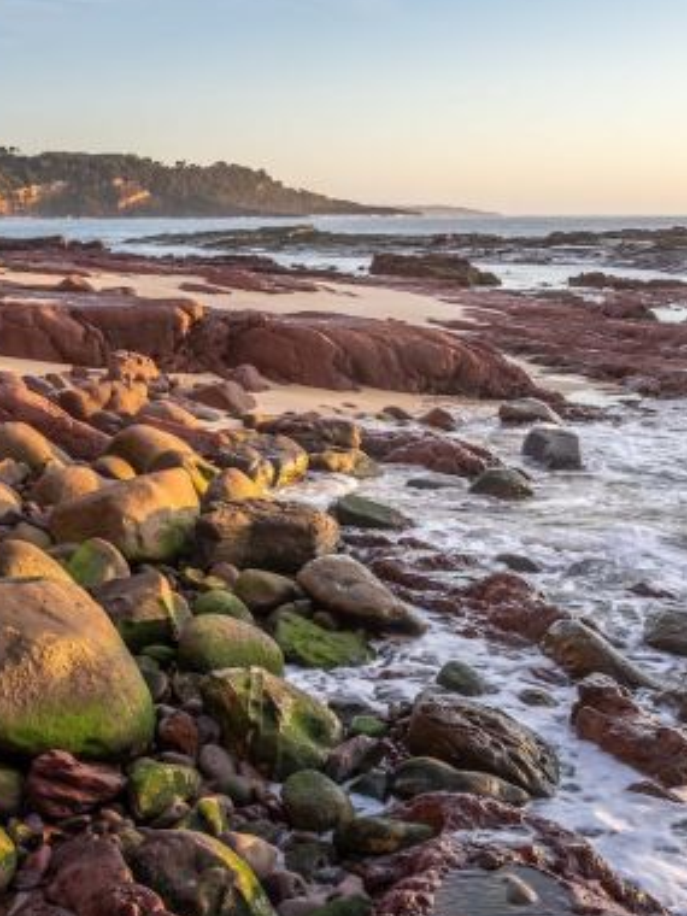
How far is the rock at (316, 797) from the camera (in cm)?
388.2
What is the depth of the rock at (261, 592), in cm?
603.5
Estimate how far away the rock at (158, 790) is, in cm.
378.7
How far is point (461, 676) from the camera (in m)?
5.277
